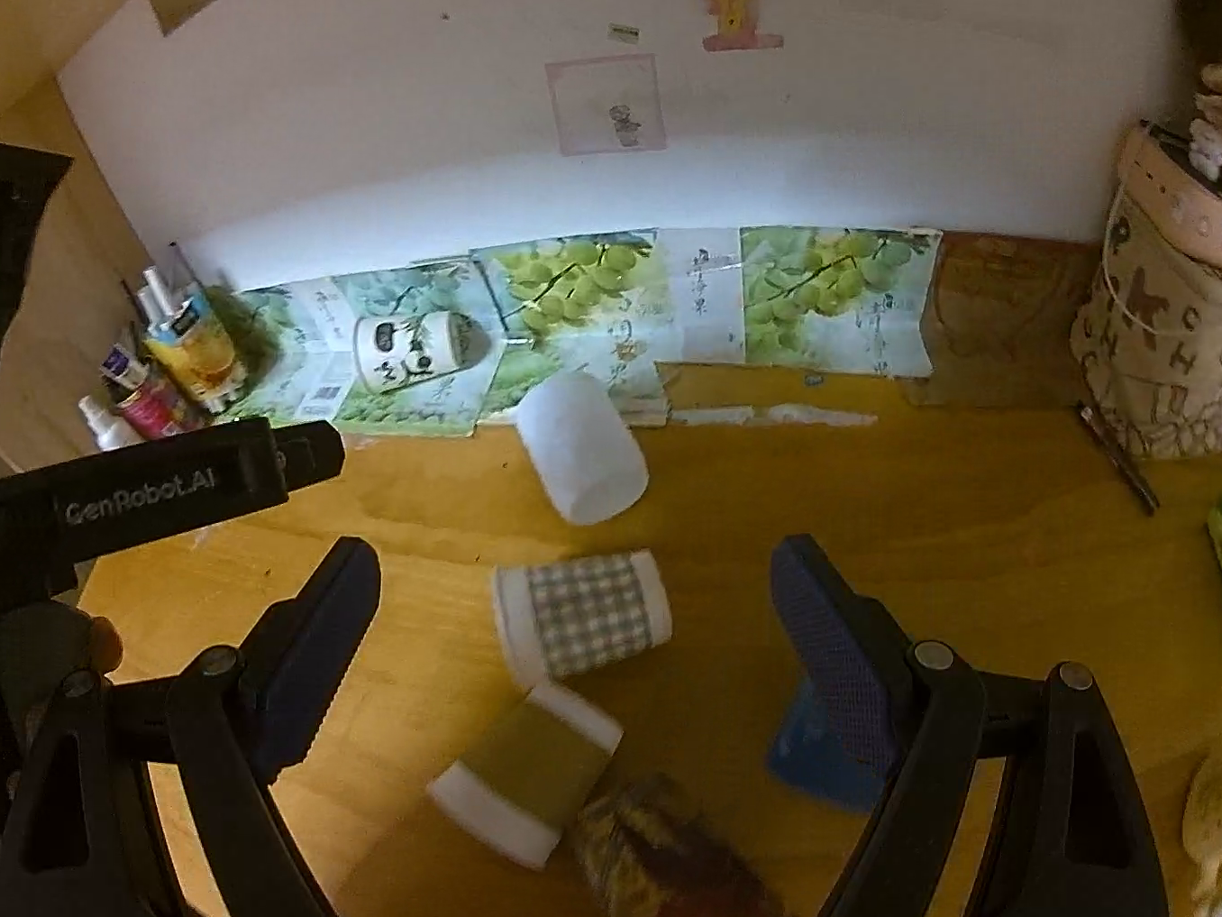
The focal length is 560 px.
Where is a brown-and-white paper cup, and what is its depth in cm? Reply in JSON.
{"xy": [524, 782], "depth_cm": 20.0}
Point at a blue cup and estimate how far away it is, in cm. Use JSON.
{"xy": [808, 755], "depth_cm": 19.0}
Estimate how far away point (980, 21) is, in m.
0.216
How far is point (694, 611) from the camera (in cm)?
29.9
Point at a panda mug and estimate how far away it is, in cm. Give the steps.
Pixel: (416, 353)
Endpoints: (410, 318), (416, 384)
Apparent span = sqrt((416 - 410)^2 + (384 - 318)^2) = 66 px
Real span: about 5.6 cm
Distance from the camera = focal length * real span / apparent span = 560 * 5.6 / 66 = 47.5 cm
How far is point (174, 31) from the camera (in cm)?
29.7
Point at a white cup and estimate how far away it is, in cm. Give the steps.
Pixel: (583, 447)
Endpoints: (541, 382), (618, 513)
Apparent span = sqrt((618 - 541)^2 + (513 - 382)^2) = 152 px
Real span: about 10.0 cm
Distance from the camera = focal length * real span / apparent span = 560 * 10.0 / 152 = 36.8 cm
